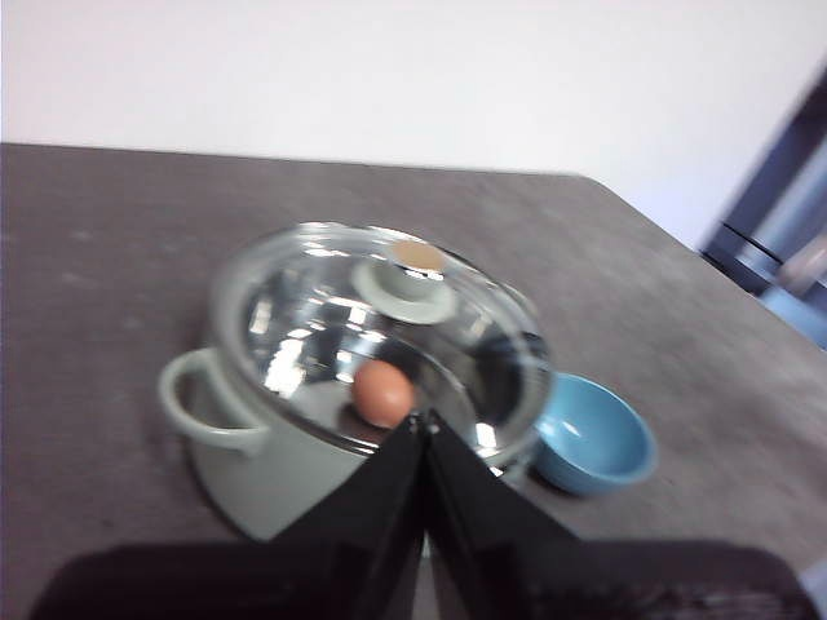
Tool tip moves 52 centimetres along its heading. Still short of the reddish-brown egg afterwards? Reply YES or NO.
NO
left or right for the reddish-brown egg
left
